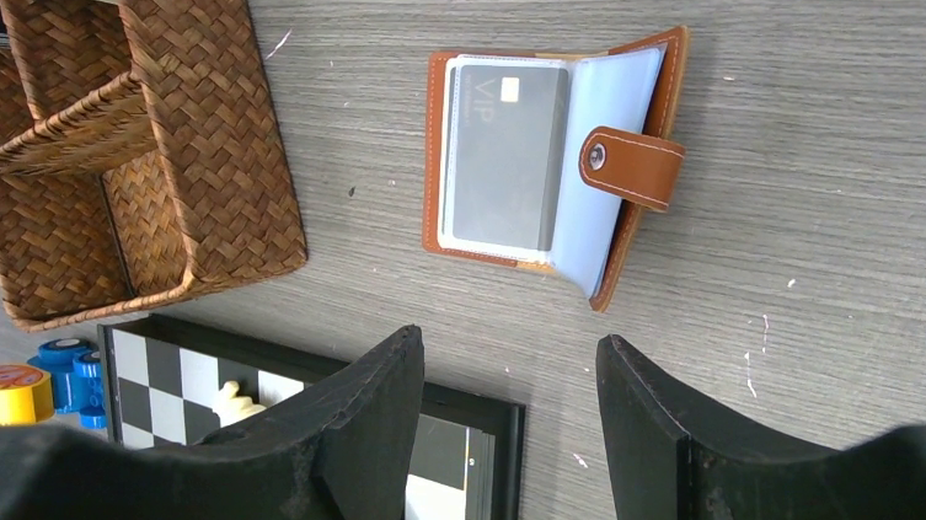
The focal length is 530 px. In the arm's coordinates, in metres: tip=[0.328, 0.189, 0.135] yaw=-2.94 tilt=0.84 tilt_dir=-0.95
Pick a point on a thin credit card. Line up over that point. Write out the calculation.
Thin credit card: pixel (507, 130)
Where the gripper would land: (616, 286)
Offset right in the picture ≈ -0.053 m
Offset up in the picture ≈ 0.075 m
Picture right, in the arm's axes = (cos(yaw), sin(yaw)) = (cos(-2.94), sin(-2.94)) = (-0.980, -0.200)
Picture up, in the arm's axes = (-sin(yaw), cos(yaw)) = (0.200, -0.980)
Move = offset right * picture right + offset up * picture up = -0.053 * (-0.980, -0.200) + 0.075 * (0.200, -0.980) = (0.067, -0.063) m
New position = tip + move = (0.328, 0.189) + (0.067, -0.063) = (0.395, 0.126) m
Distance to move = sqrt(0.067^2 + (-0.063)^2) = 0.092 m
Already lined up (within 0.02 m)? 0.092 >= 0.02, so no
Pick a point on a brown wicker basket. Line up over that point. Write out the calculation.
Brown wicker basket: pixel (149, 210)
Where the gripper would land: (616, 286)
Offset right in the picture ≈ -0.349 m
Offset up in the picture ≈ 0.035 m
Picture right, in the arm's axes = (cos(yaw), sin(yaw)) = (cos(-2.94), sin(-2.94)) = (-0.980, -0.200)
Picture up, in the arm's axes = (-sin(yaw), cos(yaw)) = (0.200, -0.980)
Move = offset right * picture right + offset up * picture up = -0.349 * (-0.980, -0.200) + 0.035 * (0.200, -0.980) = (0.349, 0.035) m
New position = tip + move = (0.328, 0.189) + (0.349, 0.035) = (0.677, 0.224) m
Distance to move = sqrt(0.349^2 + 0.035^2) = 0.351 m
Already lined up (within 0.02 m)? 0.351 >= 0.02, so no
